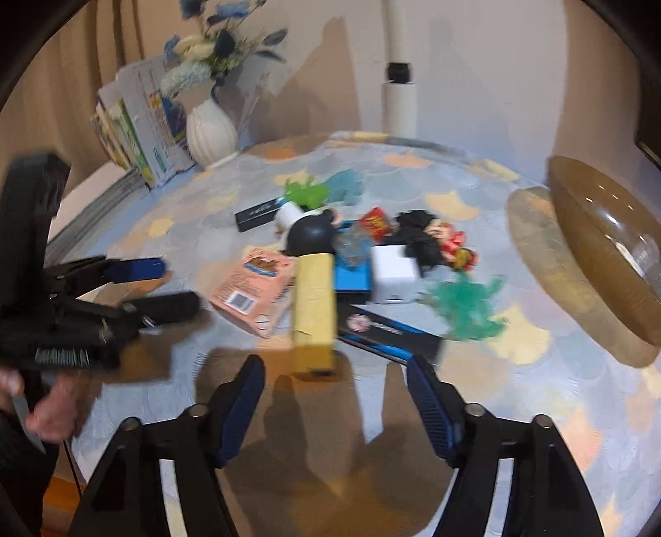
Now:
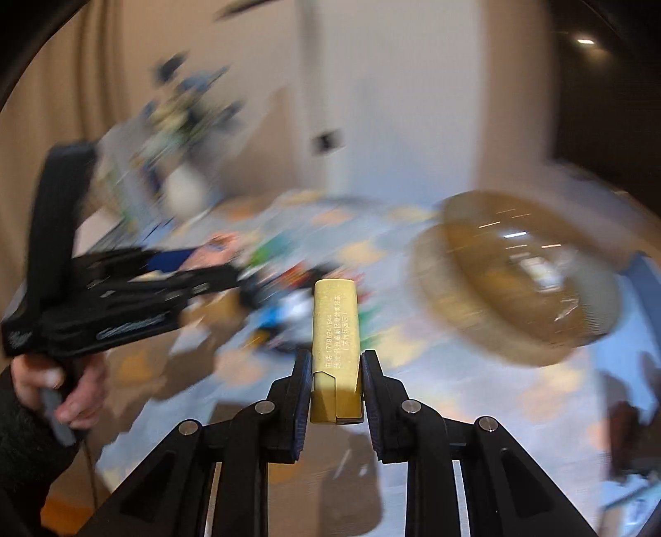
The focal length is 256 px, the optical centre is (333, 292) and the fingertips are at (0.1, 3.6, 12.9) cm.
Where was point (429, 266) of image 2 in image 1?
[528, 233]
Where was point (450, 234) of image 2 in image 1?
[556, 203]
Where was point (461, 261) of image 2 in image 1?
[570, 235]
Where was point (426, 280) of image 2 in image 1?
[527, 249]
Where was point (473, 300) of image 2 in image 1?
[581, 282]
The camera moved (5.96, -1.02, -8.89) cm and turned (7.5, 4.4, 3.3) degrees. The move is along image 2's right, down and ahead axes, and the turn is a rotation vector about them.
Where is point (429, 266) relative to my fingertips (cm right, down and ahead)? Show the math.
Same point in image 1: (528, 233)
Lens distortion: too large to triangulate
Depth: about 30.8 cm
Right of the camera: about 12.3 cm
Down from the camera: about -3.3 cm
From the fingertips = (right, down, depth) - fingertips = (12.3, -3.3, 30.8) - (0.1, 3.6, 12.9) = (12.2, -6.9, 17.9) cm
Is that point where the fingertips would close? no
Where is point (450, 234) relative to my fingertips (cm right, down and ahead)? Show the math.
Same point in image 1: (556, 203)
Lens distortion: too large to triangulate
Depth: about 31.1 cm
Right of the camera: about 15.6 cm
Down from the camera: about -7.7 cm
From the fingertips = (right, down, depth) - fingertips = (15.6, -7.7, 31.1) - (0.1, 3.6, 12.9) = (15.5, -11.3, 18.2) cm
Is that point where the fingertips would close? no
